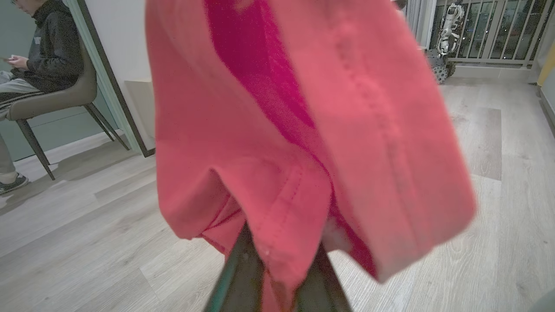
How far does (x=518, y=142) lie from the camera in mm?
1237

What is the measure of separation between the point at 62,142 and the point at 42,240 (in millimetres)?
1383

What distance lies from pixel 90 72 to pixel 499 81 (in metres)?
4.025

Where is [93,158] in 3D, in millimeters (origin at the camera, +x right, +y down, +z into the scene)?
(-1402, 18, 1627)

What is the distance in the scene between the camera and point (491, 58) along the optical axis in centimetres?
274.7

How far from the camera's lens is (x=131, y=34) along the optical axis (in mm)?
1249

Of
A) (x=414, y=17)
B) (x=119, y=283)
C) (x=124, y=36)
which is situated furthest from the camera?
(x=414, y=17)

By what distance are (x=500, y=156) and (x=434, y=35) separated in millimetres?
2600

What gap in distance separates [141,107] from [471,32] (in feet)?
12.982

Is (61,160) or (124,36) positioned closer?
(124,36)

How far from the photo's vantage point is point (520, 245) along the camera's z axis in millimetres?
667

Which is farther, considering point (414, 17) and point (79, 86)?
point (414, 17)

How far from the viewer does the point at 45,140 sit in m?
1.748

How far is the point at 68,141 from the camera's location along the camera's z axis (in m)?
1.887

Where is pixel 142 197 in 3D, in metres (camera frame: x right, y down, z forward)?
(-0.687, 0.213, 1.105)

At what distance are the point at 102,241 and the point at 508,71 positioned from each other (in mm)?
4158

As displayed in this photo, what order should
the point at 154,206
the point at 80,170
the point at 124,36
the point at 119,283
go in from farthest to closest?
the point at 80,170
the point at 124,36
the point at 154,206
the point at 119,283

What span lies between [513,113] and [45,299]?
113.79 inches

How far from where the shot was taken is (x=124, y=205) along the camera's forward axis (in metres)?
1.060

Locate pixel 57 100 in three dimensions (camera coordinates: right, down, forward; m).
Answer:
(-1.371, -0.347, 1.306)

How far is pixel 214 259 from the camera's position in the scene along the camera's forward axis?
2.424ft

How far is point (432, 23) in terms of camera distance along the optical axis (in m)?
2.819

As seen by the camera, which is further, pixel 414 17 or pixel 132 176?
pixel 414 17
